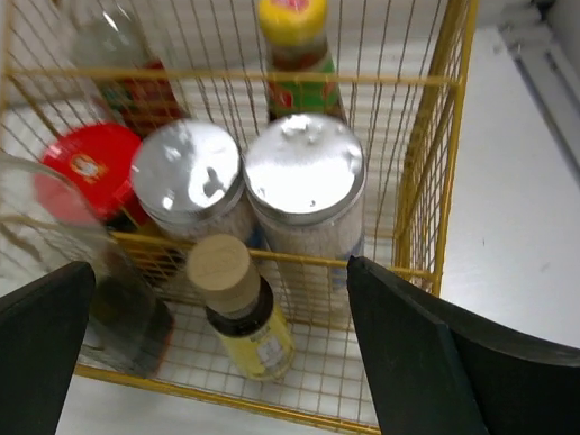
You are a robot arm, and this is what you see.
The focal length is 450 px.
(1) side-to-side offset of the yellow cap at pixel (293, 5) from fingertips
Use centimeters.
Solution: right 3.3 centimeters
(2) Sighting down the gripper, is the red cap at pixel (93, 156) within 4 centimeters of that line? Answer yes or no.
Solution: no
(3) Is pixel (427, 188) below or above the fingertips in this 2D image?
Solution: above
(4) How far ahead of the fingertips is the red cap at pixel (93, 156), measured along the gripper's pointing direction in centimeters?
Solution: 10.4 centimeters
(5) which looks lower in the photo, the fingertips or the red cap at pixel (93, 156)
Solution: the fingertips
